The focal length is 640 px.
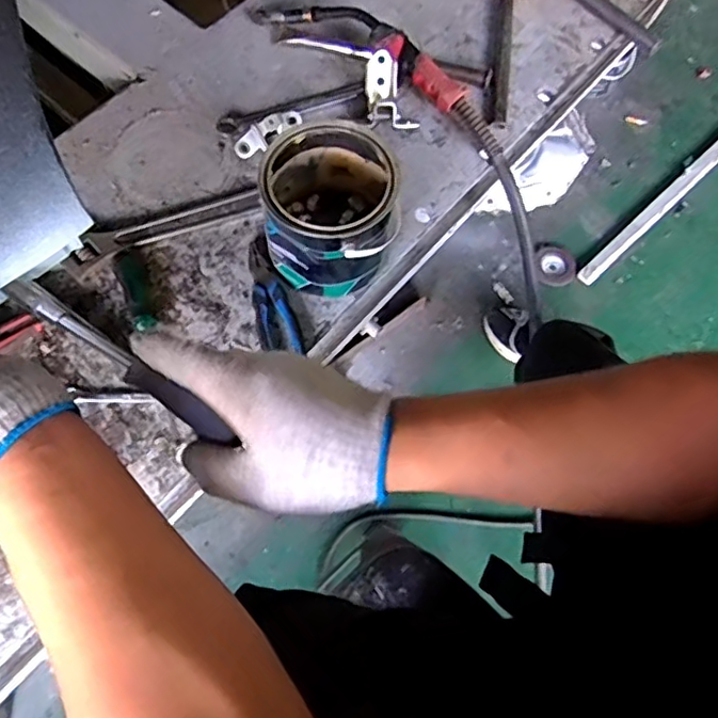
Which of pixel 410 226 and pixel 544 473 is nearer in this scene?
pixel 544 473

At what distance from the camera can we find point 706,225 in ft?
4.905

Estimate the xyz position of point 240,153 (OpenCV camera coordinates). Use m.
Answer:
(-0.168, -0.292, 0.886)

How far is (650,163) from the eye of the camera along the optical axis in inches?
60.79

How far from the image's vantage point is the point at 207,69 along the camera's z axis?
94.7 cm

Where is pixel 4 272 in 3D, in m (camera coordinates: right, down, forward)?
(-0.207, -0.051, 0.365)

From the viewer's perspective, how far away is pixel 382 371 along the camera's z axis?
53.09 inches

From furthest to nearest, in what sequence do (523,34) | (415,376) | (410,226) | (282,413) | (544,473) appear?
(415,376), (523,34), (410,226), (544,473), (282,413)

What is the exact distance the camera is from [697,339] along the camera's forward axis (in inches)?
57.76

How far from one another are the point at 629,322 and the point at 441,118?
2.436 ft

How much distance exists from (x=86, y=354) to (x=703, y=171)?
1.475 meters

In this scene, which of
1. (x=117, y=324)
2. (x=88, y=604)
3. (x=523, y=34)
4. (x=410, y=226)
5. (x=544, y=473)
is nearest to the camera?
(x=88, y=604)

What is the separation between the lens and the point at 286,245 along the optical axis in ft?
2.423

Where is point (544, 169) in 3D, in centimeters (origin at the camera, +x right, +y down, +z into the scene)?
(43.1, -44.4, 148.7)

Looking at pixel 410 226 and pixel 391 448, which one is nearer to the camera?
pixel 391 448

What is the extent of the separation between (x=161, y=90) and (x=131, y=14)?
17.1 cm

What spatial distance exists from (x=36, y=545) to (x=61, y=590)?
0.082 ft

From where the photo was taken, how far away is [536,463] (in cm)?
38.1

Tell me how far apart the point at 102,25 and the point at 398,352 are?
794mm

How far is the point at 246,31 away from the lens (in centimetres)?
97.7

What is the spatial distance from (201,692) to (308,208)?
646 millimetres

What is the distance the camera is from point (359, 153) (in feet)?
2.490

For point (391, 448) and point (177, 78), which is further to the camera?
point (177, 78)
